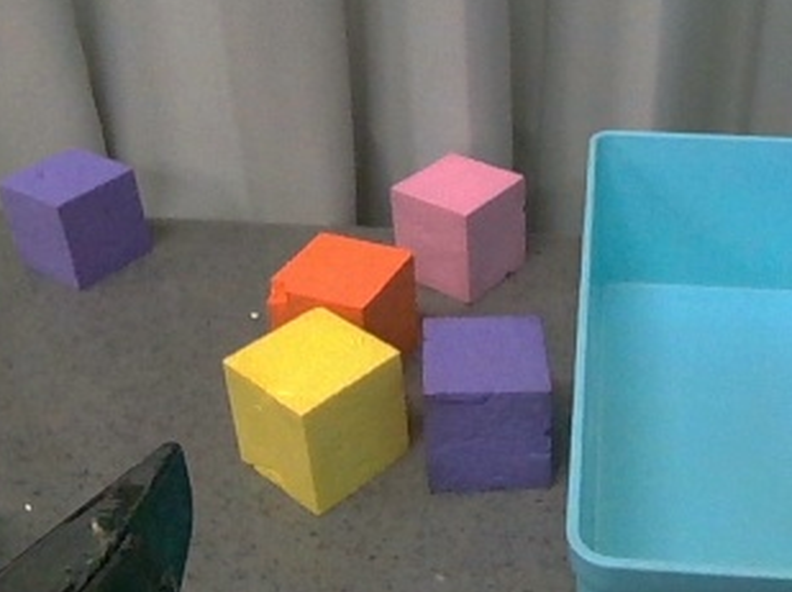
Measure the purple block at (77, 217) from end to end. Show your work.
Real span ≈ 8.4 cm
Edges: (15, 242), (137, 194)
Span in the image = √((137 - 15)² + (242 - 194)²) = 131 px
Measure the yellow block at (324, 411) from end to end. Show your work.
Real span ≈ 8.3 cm
Edges: (277, 331), (365, 481)
Span in the image = √((365 - 277)² + (481 - 331)²) = 174 px
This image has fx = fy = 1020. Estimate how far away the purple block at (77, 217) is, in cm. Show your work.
Distance = focal length · real span / span in the image = 1020 · 8.4 / 131 = 65.4 cm
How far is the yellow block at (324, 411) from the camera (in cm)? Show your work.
Distance = focal length · real span / span in the image = 1020 · 8.3 / 174 = 48.7 cm
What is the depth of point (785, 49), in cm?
67.8
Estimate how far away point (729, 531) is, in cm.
46.2
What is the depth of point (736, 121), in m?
0.716
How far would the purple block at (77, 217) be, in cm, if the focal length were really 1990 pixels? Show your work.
Distance = focal length · real span / span in the image = 1990 · 8.4 / 131 = 127.6 cm
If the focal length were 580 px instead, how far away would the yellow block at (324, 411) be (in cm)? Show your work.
Distance = focal length · real span / span in the image = 580 · 8.3 / 174 = 27.7 cm
